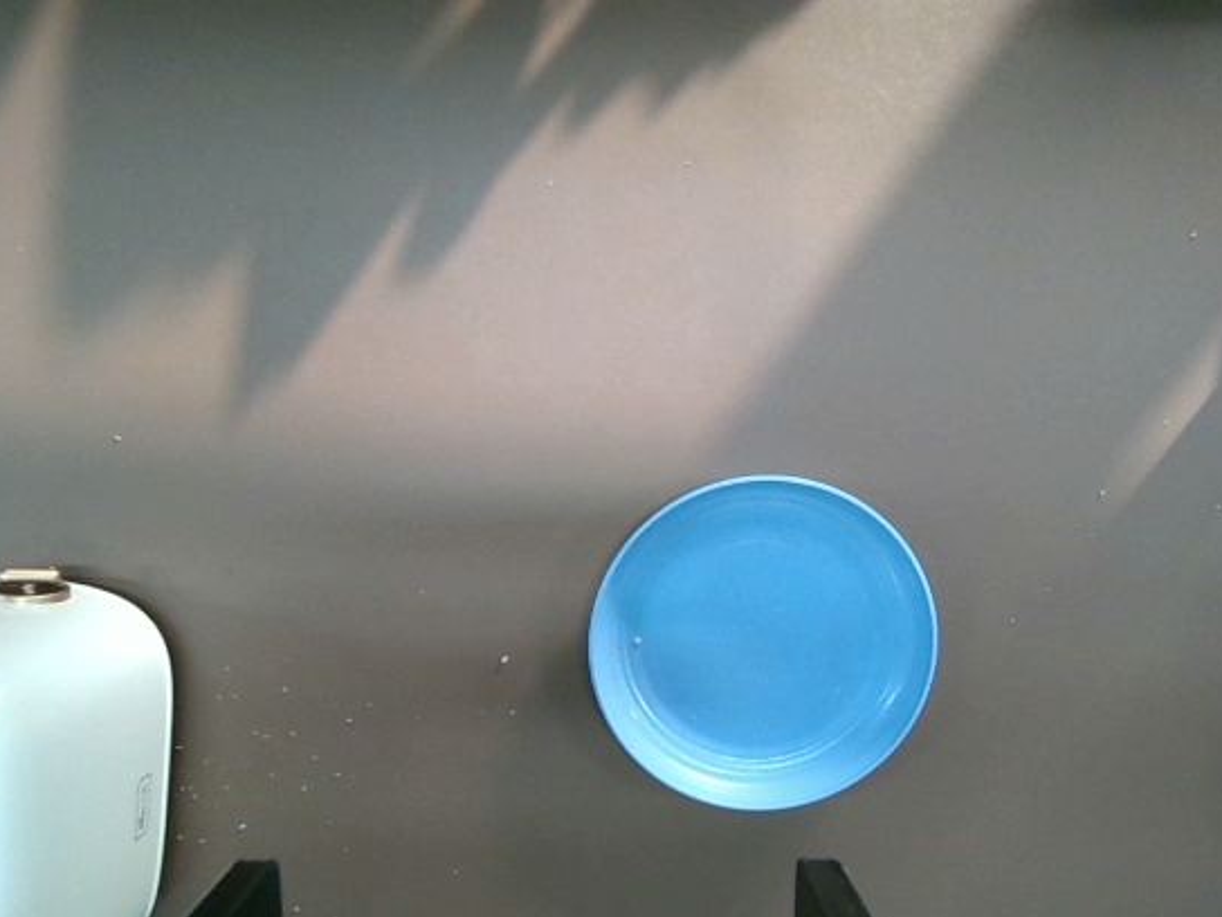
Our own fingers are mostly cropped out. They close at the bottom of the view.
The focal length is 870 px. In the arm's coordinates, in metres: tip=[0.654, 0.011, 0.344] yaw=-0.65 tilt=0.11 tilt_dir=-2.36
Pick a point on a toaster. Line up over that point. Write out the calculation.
Toaster: pixel (21, 702)
Going straight down, the gripper lands at: (587, 535)
Gap right in the image ≈ -0.253 m
Gap up in the image ≈ -0.046 m
Image right, in the arm's axes = (cos(yaw), sin(yaw)) = (cos(-0.65), sin(-0.65)) = (0.796, -0.605)
Image up, in the arm's axes = (-sin(yaw), cos(yaw)) = (0.605, 0.796)
Move = gap right × image right + gap up × image up = -0.253 × (0.796, -0.605) + (-0.046) × (0.605, 0.796) = (-0.229, 0.116) m
Target = tip + move = (0.654, 0.011) + (-0.229, 0.116) = (0.425, 0.127) m
Length of the move = √((-0.229)² + 0.116²) = 0.257 m
Lined up already (within 0.02 m)? 0.257 ≥ 0.02, so no
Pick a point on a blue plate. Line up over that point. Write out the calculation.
Blue plate: pixel (764, 619)
Going straight down, the gripper lands at: (587, 535)
Gap right in the image ≈ 0.103 m
Gap up in the image ≈ -0.050 m
Image right, in the arm's axes = (cos(yaw), sin(yaw)) = (cos(-0.65), sin(-0.65)) = (0.796, -0.605)
Image up, in the arm's axes = (-sin(yaw), cos(yaw)) = (0.605, 0.796)
Move = gap right × image right + gap up × image up = 0.103 × (0.796, -0.605) + (-0.050) × (0.605, 0.796) = (0.052, -0.102) m
Target = tip + move = (0.654, 0.011) + (0.052, -0.102) = (0.706, -0.091) m
Length of the move = √(0.052² + (-0.102)²) = 0.114 m
Lined up already (within 0.02 m)? 0.114 ≥ 0.02, so no
